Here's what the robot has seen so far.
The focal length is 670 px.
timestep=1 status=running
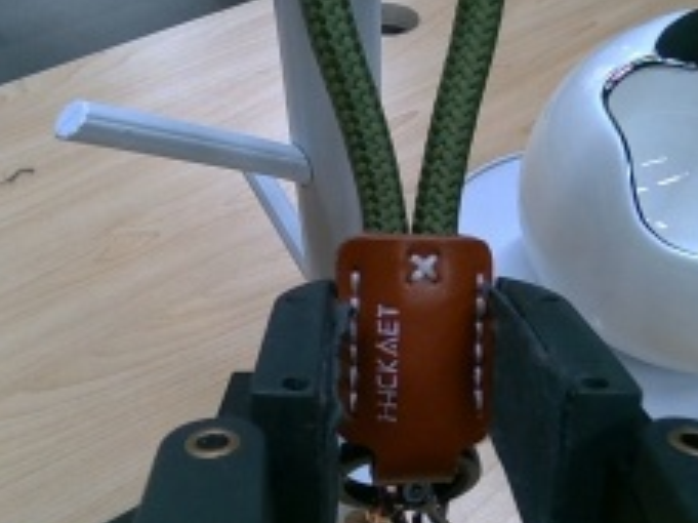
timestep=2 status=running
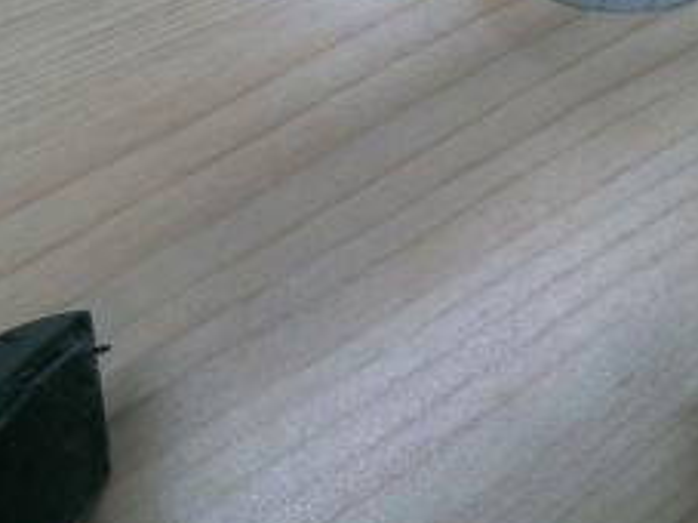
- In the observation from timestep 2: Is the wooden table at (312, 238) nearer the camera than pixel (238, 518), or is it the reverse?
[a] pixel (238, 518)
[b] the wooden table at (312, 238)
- a
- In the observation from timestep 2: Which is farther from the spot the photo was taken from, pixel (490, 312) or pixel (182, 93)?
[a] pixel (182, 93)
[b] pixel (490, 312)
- a
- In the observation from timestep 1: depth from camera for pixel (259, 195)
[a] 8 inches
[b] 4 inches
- a
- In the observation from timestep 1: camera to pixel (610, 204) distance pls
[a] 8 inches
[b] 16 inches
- a
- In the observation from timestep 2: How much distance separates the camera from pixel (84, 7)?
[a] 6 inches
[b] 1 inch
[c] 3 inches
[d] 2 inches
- a
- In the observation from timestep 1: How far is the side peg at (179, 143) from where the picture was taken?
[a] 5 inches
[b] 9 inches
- a
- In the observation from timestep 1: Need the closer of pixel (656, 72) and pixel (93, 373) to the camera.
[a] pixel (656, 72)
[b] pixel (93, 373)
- a
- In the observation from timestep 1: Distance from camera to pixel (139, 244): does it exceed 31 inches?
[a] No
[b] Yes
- a
